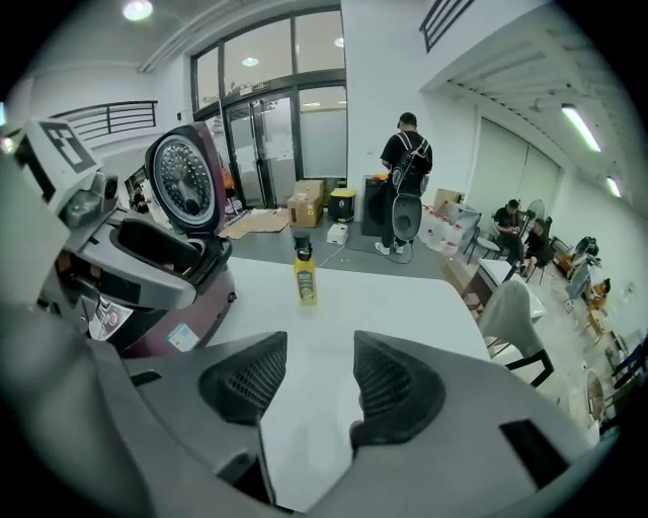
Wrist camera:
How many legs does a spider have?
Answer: Eight
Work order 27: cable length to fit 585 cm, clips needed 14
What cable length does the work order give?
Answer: 585 cm
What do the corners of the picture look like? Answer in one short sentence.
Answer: The corners are dark because of the wide, rounded lens view.
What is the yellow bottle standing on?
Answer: A white table
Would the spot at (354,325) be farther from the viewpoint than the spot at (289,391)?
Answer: Yes
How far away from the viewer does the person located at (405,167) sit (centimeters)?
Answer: About 113.0cm from the camera.
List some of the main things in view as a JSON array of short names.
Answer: ["bottle", "table", "rice cooker", "cardboard box", "chair", "person", "glass door", "gripper"]
